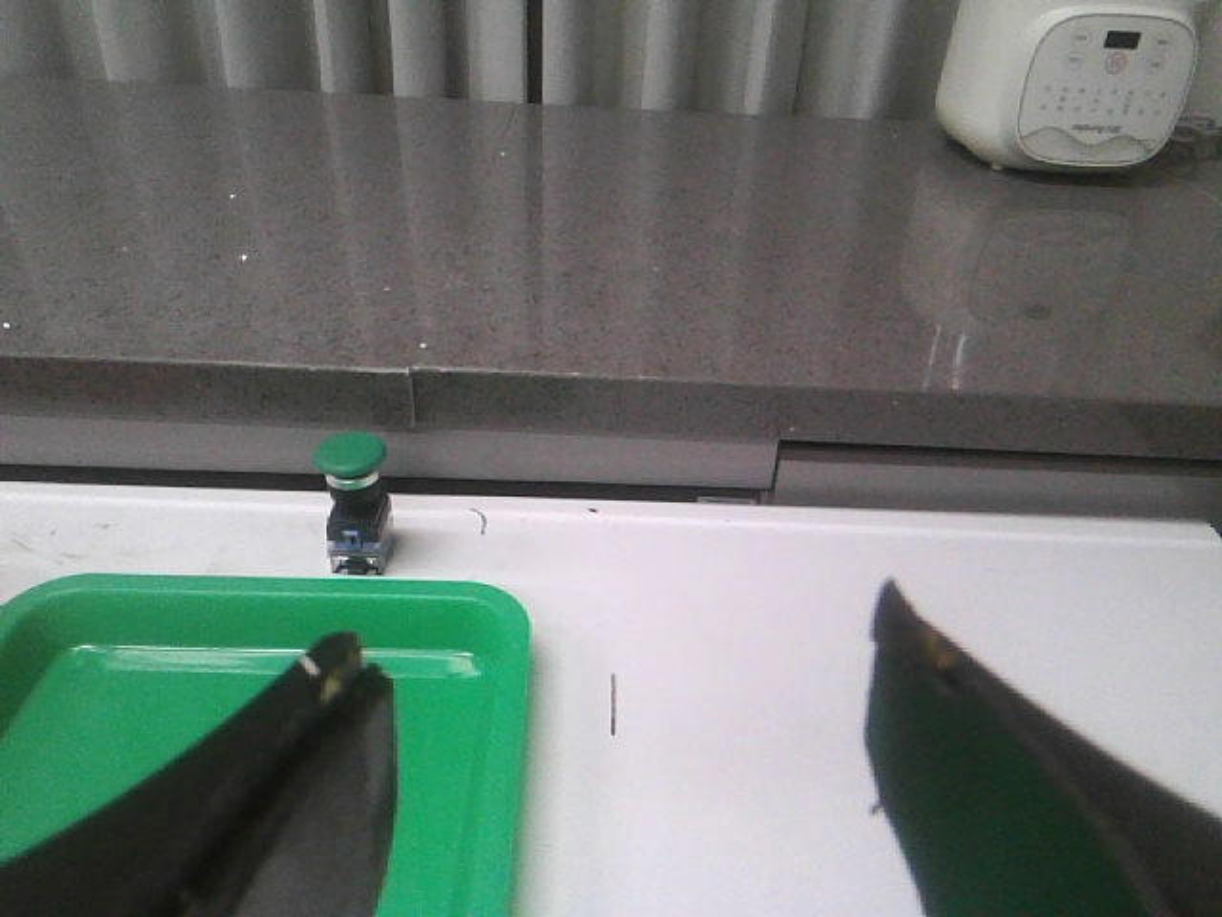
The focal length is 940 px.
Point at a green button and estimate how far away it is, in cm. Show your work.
Position in the image: (346, 453)
Opposite edges: (314, 455), (384, 455)
Size in pixels = 384 − 314 = 70 px
Physical size ≈ 3.7 cm
Distance from the camera = focal length × physical size / size in pixels = 940 × 3.7 / 70 = 49.7 cm
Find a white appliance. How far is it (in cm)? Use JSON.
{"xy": [1058, 86], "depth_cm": 85.0}
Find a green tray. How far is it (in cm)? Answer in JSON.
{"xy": [121, 667], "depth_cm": 47.1}
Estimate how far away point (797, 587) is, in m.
0.544
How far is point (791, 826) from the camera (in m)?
0.416
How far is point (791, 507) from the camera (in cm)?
61.0
